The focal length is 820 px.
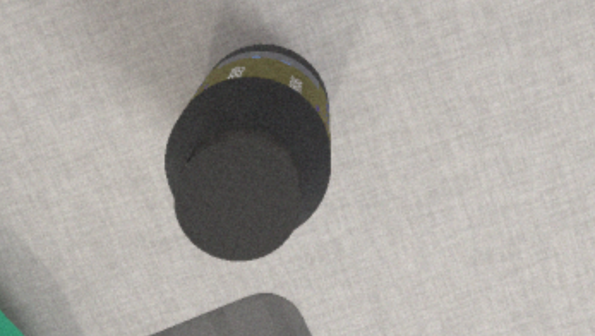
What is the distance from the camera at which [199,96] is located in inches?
8.64

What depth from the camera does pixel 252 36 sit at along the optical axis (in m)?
0.280

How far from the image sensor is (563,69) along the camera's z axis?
0.918 ft

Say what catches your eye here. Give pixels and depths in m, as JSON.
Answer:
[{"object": "bottle", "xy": [251, 153], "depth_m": 0.192}]

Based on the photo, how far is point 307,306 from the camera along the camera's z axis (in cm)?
31.0
